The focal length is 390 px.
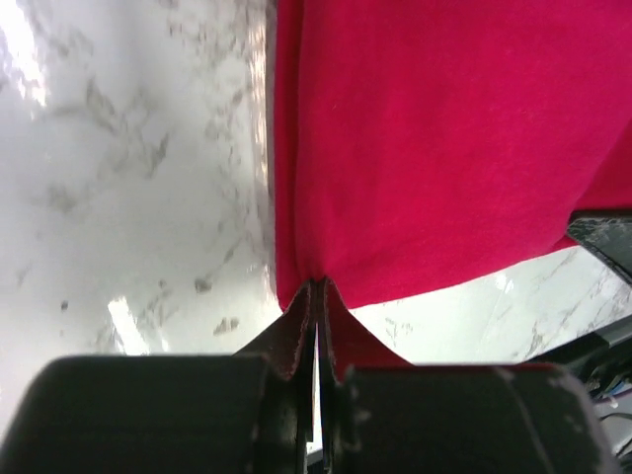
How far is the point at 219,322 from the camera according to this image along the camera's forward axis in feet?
0.521

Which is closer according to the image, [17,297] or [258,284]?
[17,297]

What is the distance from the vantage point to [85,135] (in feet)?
0.335

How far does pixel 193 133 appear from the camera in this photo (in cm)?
11.3

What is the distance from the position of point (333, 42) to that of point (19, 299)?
124mm

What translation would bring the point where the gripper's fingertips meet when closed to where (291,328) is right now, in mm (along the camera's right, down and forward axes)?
(-6, 3, -56)

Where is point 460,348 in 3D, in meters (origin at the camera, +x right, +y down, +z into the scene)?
(0.094, 0.075, 0.262)

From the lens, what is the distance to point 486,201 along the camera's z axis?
174 mm

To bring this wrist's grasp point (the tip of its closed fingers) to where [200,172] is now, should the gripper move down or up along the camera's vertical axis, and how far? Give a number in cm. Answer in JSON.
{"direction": "up", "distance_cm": 3.9}

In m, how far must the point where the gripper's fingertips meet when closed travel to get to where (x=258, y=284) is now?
0.025

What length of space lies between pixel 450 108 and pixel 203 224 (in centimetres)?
9.8

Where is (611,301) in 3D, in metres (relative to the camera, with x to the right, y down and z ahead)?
(0.254, 0.055, 0.335)

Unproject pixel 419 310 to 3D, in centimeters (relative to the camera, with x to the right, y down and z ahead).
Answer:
(5.4, 4.0, 21.6)

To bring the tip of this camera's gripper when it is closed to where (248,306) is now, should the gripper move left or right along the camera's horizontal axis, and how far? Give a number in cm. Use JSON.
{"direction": "left", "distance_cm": 2.9}

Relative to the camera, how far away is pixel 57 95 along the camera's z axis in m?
0.095

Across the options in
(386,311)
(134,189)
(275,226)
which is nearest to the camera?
(134,189)

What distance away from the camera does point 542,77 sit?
0.150m

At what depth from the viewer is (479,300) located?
0.237 meters

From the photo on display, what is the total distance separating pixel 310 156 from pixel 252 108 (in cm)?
2.5

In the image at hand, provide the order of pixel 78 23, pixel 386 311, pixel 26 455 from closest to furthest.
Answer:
pixel 26 455, pixel 78 23, pixel 386 311

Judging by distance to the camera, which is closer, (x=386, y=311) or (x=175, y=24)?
(x=175, y=24)

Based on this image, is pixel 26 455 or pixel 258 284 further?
pixel 258 284

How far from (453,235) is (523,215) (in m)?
0.041

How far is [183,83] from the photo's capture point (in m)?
0.105

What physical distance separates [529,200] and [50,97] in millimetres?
190

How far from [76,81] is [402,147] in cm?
10.3

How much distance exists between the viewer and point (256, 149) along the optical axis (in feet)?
0.408
